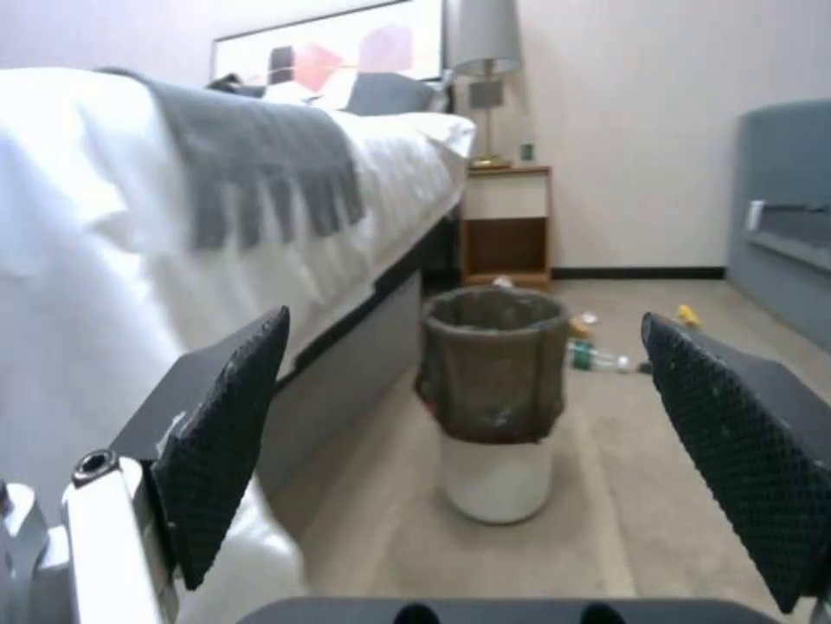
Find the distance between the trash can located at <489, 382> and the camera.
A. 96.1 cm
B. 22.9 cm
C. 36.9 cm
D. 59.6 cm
D.
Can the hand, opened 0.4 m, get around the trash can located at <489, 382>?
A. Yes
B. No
A.
